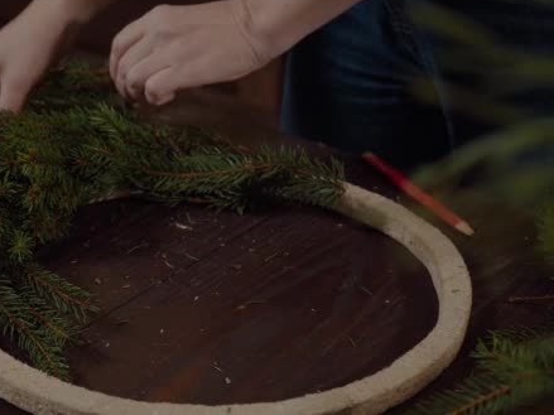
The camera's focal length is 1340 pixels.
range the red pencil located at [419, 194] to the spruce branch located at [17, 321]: 0.381m.
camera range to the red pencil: 1.153m.
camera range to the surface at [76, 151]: 1.104m.
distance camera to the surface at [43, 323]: 0.983m.
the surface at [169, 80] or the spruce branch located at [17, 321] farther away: The surface at [169, 80].
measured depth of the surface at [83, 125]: 1.124m.
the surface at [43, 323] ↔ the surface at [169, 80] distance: 0.266m.
